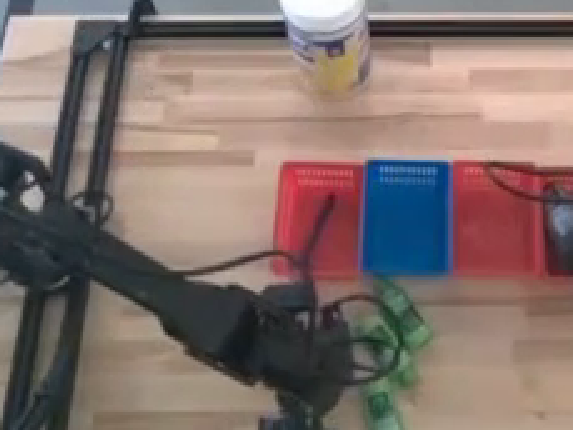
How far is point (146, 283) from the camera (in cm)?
71.3
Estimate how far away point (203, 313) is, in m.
0.743
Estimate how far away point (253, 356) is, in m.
0.777
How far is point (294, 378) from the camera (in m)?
0.773
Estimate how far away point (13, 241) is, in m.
0.659
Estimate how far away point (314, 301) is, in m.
0.946
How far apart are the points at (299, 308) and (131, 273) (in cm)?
26.8
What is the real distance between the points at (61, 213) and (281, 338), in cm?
24.9
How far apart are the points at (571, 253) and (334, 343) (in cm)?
27.6
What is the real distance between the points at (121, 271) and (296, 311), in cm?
27.7
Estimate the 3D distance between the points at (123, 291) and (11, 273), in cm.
28.6
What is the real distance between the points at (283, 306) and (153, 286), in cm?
24.6
